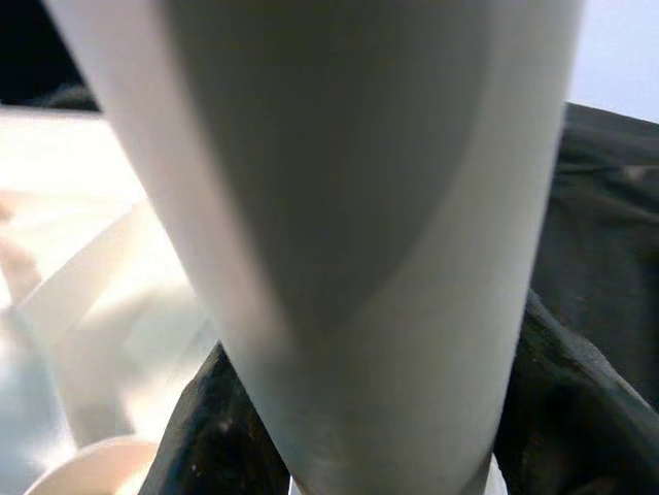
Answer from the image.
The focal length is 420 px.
**What's the range from the camera to pixel (x=215, y=102) (centimeters)? Answer in JSON.**
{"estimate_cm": 4.2}

**does pixel (x=206, y=385) exceed 10 cm in distance from the camera
Answer in JSON.**
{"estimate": false}

**Pixel (x=520, y=424) vs pixel (x=407, y=64), which is nearer the lens? Answer in JSON.**
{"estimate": "pixel (x=407, y=64)"}

**Pixel (x=205, y=206) — depth (centimeters)? Answer in JSON.**
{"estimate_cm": 5.0}

**Work out how far pixel (x=517, y=395) is from the camera's viewpoint. Give it in centimeters. Answer in JSON.**
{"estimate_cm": 6.1}

**Q: distance between pixel (x=236, y=209) and pixel (x=215, y=102) (centimeters)? Answer in JSON.**
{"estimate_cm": 1.2}

**How far off is pixel (x=407, y=64) from pixel (x=206, y=385) (centimeters)? Answer in JSON.**
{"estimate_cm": 5.2}

